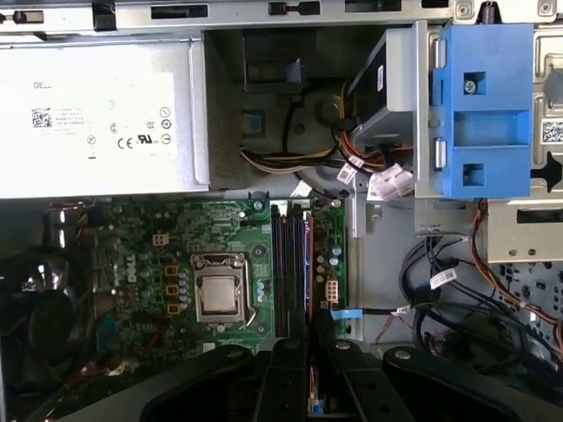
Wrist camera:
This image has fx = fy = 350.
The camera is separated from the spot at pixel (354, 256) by 33.9 cm.
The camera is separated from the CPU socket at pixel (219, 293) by 32.6 cm.
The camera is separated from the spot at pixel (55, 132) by 17.9 cm.
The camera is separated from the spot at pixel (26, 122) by 17.9 cm.
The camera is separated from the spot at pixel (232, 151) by 26.7 cm.
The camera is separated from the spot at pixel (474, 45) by 16.2 cm.
